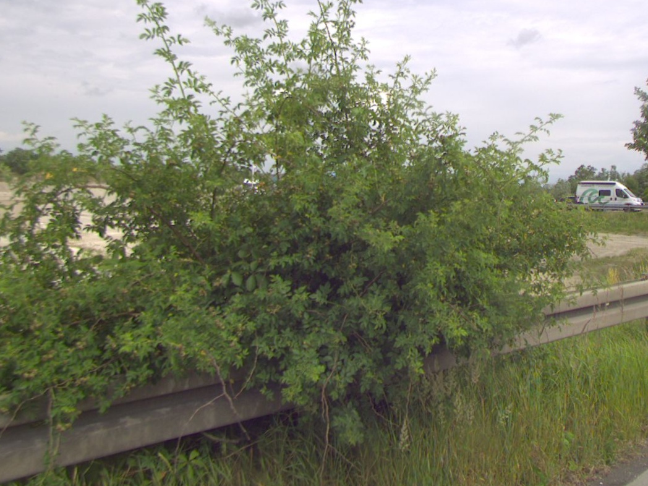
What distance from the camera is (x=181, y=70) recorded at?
2.94 meters

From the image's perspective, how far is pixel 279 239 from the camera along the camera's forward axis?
2781 mm

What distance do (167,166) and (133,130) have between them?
0.22 meters

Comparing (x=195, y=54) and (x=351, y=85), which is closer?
(x=195, y=54)

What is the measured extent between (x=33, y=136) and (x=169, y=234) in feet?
2.84

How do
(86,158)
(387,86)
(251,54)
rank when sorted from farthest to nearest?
(387,86) → (251,54) → (86,158)

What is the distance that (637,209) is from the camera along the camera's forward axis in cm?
4605

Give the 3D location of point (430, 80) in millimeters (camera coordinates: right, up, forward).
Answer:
(552, 806, 3089)

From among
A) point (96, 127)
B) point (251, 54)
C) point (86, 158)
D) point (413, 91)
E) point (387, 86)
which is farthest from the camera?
point (387, 86)

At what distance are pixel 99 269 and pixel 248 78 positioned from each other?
4.05ft

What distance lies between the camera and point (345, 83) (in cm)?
332

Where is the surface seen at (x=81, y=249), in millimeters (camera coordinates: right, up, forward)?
(-1068, -22, 2857)

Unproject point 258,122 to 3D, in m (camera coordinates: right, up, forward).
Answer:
(-0.31, 0.55, 2.93)

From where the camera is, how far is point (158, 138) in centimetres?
264

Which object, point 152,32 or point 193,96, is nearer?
point 193,96

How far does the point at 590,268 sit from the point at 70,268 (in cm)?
2349

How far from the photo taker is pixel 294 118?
3.04 meters

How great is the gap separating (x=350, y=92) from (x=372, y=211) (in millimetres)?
881

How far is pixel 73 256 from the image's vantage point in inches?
111

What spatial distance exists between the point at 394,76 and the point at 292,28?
0.60 m

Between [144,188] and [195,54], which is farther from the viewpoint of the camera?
[195,54]

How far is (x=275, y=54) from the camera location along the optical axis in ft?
11.6

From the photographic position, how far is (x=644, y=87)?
848 inches
